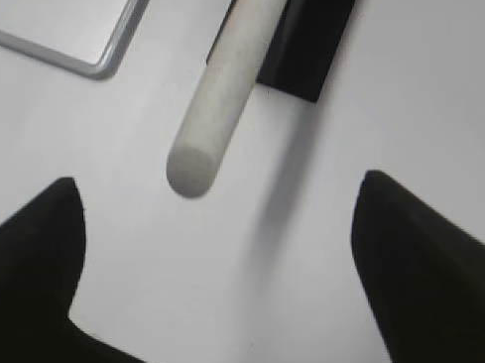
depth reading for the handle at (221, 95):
16 centimeters
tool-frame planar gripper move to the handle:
Right: 0 centimeters, then up: 1 centimeter
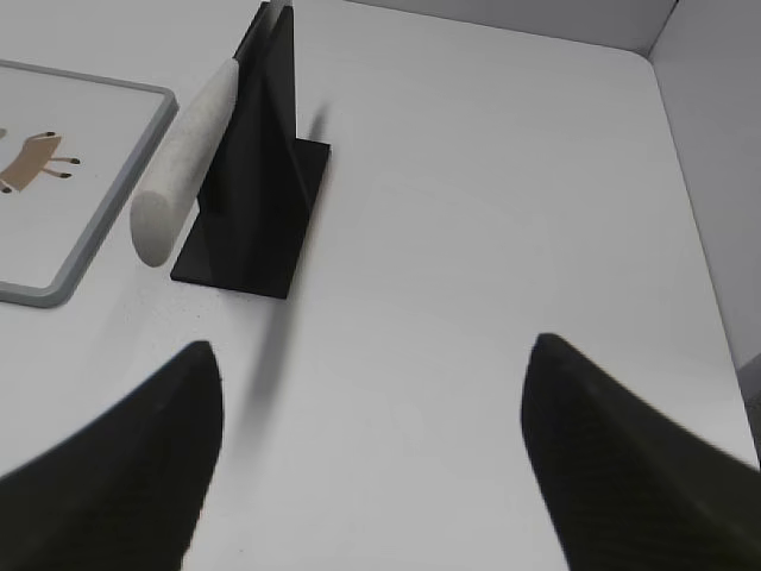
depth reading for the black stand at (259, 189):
38 centimeters
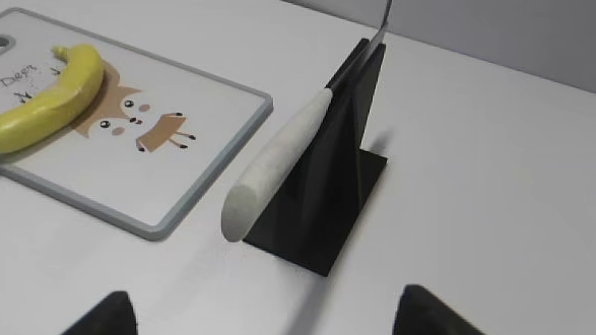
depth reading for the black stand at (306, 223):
38 centimeters
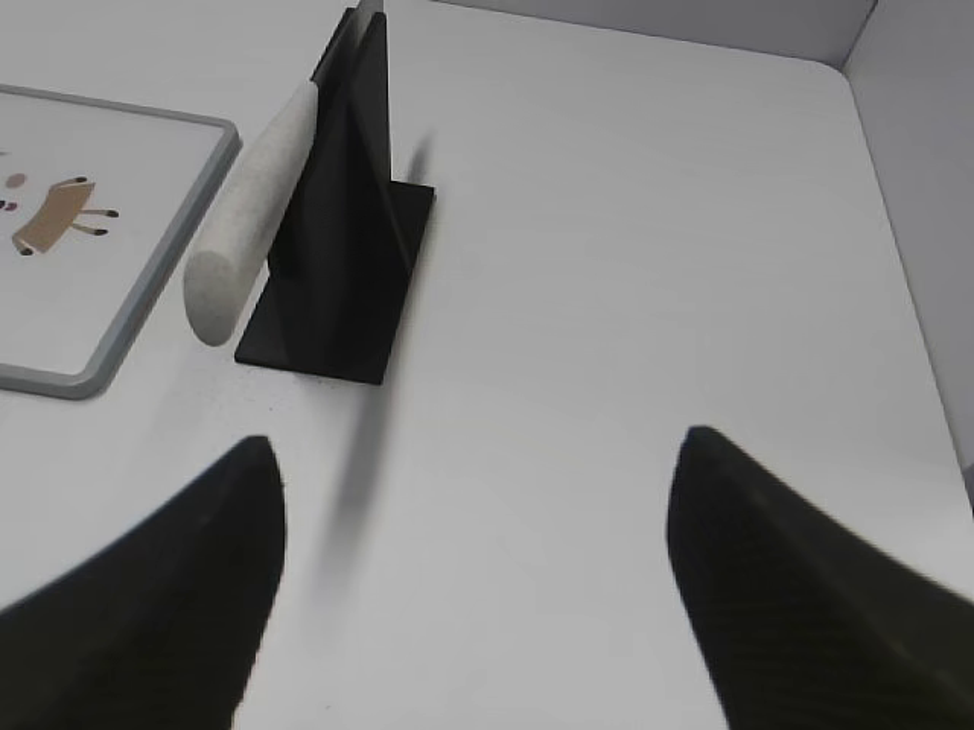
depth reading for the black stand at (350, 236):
38 centimeters
